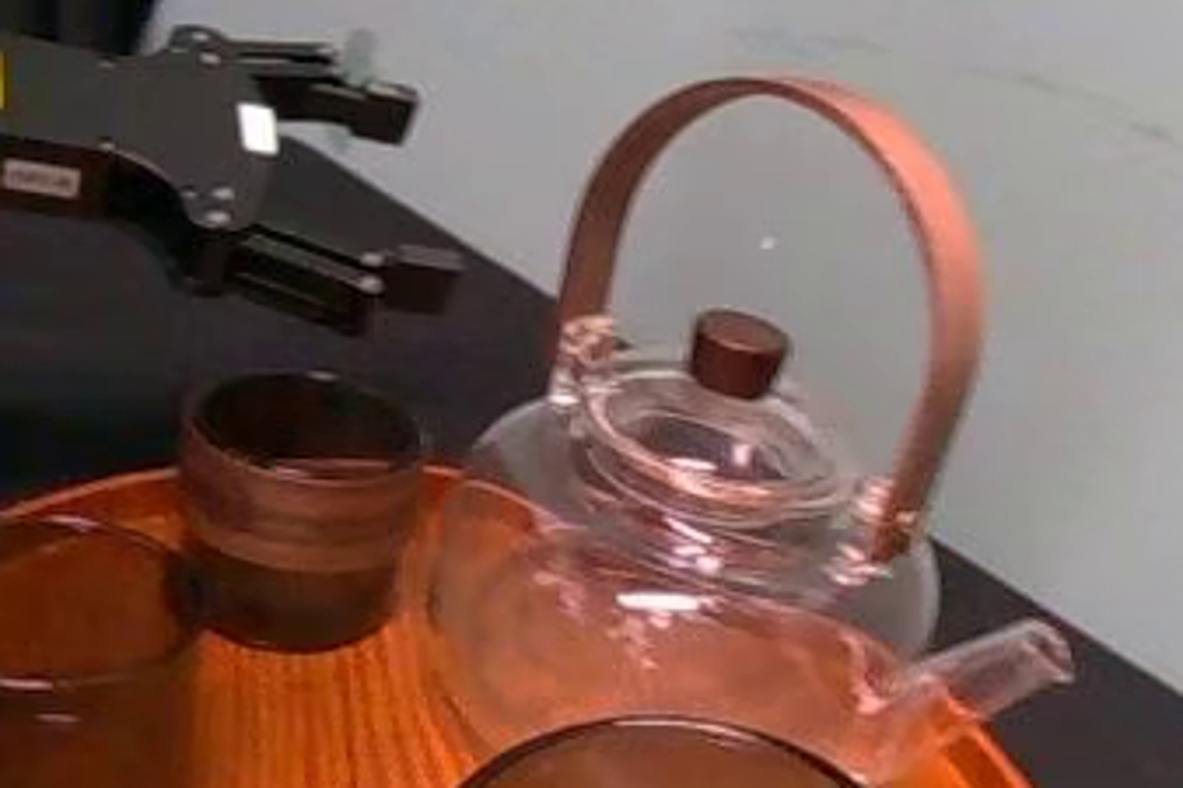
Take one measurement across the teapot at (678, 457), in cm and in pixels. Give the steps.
True span ≈ 14.5 cm
Edge pixels: (443, 510), (966, 393)
Span in the image = sqrt((966 - 443)^2 + (510 - 393)^2) = 536 px
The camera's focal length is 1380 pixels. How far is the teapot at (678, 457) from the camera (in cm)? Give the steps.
Distance = focal length * true span / span in the image = 1380 * 14.5 / 536 = 37.3 cm
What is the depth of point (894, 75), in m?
0.570
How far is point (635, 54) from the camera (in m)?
0.679
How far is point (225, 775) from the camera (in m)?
0.350
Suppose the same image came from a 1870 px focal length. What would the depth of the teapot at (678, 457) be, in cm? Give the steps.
Distance = focal length * true span / span in the image = 1870 * 14.5 / 536 = 50.6 cm
